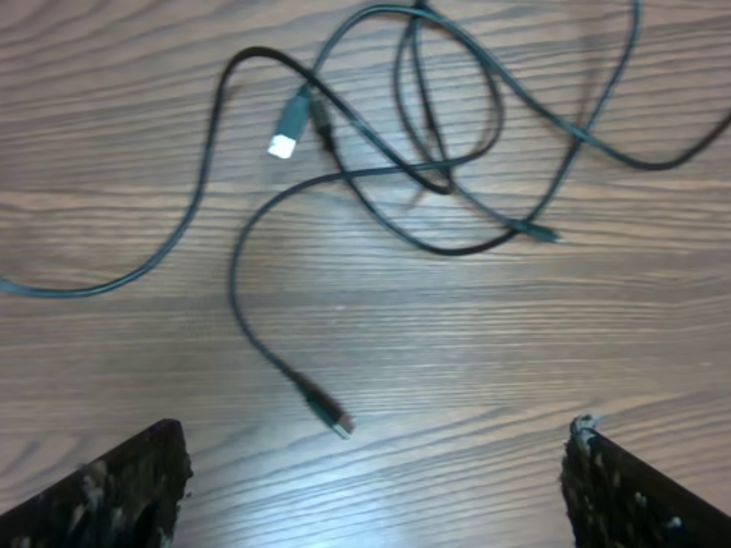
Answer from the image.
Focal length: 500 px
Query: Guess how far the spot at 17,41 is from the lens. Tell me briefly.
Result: The scene depth at the spot at 17,41 is 30.7 centimeters.
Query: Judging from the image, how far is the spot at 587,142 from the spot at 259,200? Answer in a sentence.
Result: The distance from the spot at 587,142 to the spot at 259,200 is 23.0 centimeters.
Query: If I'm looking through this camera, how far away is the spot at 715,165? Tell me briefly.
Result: The spot at 715,165 is at a depth of 35.9 centimeters.
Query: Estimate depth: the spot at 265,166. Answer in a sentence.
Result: The distance from the camera to the spot at 265,166 comes out to 32.8 centimeters.
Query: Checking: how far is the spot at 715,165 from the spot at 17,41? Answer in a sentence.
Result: distance from the spot at 715,165 to the spot at 17,41 is roughly 48.1 centimeters
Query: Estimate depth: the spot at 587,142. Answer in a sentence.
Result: The range from the camera to the spot at 587,142 is 34.3 centimeters.
